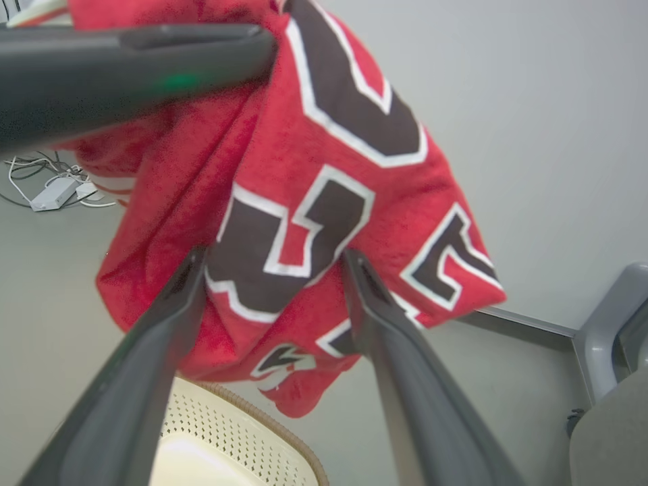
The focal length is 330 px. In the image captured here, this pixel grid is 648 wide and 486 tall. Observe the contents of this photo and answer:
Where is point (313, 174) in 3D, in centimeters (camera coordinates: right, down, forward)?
(-0.3, -1.7, 8.0)

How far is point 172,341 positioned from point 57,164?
149.3 centimetres

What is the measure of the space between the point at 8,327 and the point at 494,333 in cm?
99.7

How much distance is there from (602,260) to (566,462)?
304mm

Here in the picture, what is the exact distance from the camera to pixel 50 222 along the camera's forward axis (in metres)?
0.89

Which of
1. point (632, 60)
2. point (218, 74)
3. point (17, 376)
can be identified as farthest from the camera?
point (17, 376)

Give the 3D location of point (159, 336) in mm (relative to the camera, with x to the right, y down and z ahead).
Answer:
(-36, 21, 69)

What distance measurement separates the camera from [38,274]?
71.7 centimetres

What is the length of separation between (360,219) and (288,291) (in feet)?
0.09

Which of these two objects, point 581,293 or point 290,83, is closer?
point 290,83

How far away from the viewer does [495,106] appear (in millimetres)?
469

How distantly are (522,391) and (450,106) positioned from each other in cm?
49.1

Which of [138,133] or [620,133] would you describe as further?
[620,133]

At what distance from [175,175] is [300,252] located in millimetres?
37

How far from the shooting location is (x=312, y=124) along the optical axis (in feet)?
0.24

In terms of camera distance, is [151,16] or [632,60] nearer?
[151,16]

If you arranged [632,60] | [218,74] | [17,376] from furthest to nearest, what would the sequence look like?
1. [17,376]
2. [632,60]
3. [218,74]

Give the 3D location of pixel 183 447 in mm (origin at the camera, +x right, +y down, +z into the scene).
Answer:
(-203, 298, 453)

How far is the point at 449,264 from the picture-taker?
0.11 metres

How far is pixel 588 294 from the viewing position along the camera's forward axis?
1.893 ft

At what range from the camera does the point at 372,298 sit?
8.8 centimetres

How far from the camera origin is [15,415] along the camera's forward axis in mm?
464

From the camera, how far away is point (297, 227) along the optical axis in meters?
0.09
